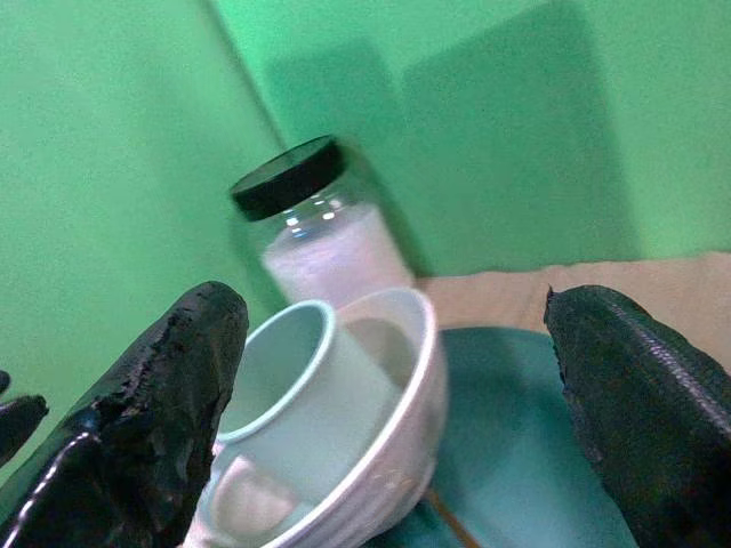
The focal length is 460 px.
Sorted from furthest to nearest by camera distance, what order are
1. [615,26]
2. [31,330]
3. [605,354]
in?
[31,330] > [615,26] > [605,354]

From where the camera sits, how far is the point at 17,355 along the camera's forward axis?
12.84 inches

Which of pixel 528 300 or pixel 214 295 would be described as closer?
pixel 214 295

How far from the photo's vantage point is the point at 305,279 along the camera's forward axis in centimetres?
36.3

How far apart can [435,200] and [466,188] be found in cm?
3.1

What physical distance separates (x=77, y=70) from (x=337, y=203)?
0.22 m

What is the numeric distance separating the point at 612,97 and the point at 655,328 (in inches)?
9.26

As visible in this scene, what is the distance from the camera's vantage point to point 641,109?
0.26m

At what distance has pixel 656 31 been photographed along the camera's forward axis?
0.766ft

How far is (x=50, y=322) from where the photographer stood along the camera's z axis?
338mm

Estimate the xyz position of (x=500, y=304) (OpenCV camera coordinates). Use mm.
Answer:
(103, 27, 350)

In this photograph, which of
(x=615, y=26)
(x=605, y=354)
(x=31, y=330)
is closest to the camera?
(x=605, y=354)

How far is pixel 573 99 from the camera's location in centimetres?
27.3

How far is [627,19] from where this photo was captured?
0.24 m

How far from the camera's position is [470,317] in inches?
13.84

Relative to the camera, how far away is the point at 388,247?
381 mm

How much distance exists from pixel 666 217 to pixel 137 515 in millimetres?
317

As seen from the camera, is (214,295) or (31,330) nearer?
(214,295)

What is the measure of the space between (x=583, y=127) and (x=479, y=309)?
14.6cm

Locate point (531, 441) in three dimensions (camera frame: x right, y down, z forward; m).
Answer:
(0.080, 0.083, 0.221)

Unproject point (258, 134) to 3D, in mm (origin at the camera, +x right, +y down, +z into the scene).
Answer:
(-99, -126, 431)

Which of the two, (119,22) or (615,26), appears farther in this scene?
(119,22)

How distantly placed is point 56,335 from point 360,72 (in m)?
0.30
